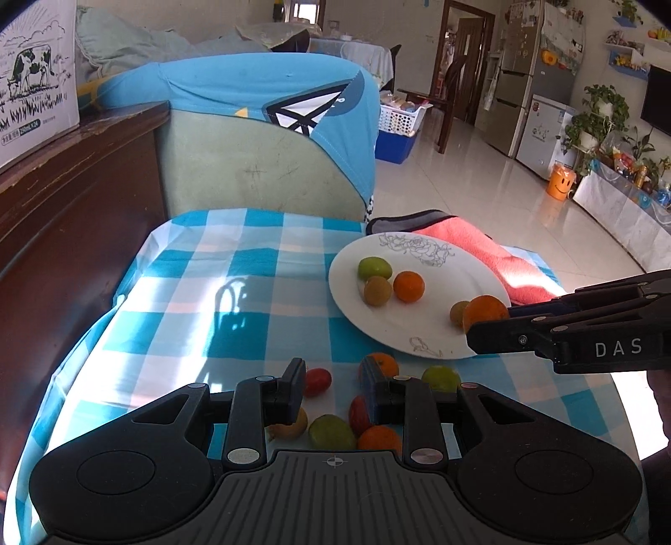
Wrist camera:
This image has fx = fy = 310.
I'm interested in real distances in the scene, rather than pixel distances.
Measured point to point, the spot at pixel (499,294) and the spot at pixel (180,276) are 367 millimeters apart.
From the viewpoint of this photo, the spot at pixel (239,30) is 1310 millimeters away.
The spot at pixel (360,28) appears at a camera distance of 3304 millimeters.
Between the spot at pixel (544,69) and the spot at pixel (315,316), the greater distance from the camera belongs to the spot at pixel (544,69).
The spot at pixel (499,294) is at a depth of 326 millimeters.
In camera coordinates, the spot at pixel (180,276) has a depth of 330 millimeters.
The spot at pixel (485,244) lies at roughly 395 millimeters from the camera.
